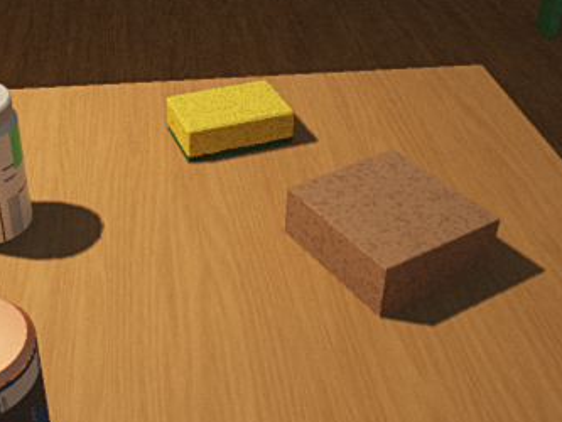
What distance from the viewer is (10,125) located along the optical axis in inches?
22.58

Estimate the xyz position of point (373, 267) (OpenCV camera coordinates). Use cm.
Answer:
(6.0, 3.7, 56.8)

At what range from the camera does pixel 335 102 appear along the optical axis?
32.40 inches

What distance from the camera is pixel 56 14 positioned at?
2798 mm

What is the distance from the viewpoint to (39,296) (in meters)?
0.576

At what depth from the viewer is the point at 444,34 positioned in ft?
9.020

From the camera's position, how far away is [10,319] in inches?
15.29

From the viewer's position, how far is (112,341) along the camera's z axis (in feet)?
1.793

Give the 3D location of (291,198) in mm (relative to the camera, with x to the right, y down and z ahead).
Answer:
(6, -10, 626)

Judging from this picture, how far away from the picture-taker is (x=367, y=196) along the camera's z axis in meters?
0.621

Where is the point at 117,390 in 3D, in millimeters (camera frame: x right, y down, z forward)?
(-104, 114, 514)

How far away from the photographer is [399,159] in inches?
26.14
